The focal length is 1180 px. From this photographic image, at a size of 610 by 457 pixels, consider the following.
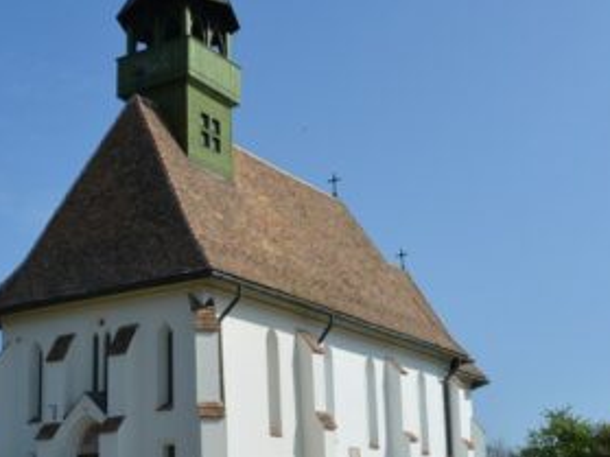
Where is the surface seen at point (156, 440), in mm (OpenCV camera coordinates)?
(-3547, 5056, 27916)

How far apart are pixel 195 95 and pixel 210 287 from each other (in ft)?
23.9

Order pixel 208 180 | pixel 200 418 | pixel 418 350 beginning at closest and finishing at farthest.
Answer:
pixel 200 418
pixel 208 180
pixel 418 350

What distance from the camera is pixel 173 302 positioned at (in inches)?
1129

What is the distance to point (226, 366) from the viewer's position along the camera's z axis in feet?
93.4

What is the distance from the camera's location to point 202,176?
32.9 m

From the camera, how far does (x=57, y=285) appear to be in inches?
1194

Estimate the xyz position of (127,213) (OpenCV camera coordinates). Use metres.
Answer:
(-4.66, -0.40, 30.90)

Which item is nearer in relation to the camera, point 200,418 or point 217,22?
point 200,418

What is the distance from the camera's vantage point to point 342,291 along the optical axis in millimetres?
35478

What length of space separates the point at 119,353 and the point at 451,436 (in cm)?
1694

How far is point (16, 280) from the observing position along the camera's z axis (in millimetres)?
31382

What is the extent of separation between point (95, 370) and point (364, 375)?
9304 millimetres

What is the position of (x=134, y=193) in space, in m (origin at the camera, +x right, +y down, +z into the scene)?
(-4.55, -0.93, 31.33)

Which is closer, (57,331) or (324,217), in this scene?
(57,331)

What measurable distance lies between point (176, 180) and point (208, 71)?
456 cm

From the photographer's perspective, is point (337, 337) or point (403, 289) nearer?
point (337, 337)

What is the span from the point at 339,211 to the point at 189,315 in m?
15.7

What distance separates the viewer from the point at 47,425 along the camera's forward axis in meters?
29.0

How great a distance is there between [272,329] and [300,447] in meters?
3.18

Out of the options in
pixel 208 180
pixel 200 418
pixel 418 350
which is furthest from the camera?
pixel 418 350

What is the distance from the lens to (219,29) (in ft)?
117

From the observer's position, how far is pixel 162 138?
32434mm
